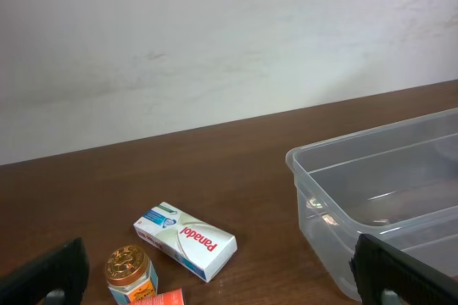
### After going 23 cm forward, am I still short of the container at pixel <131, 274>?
no

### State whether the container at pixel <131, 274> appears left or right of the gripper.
left

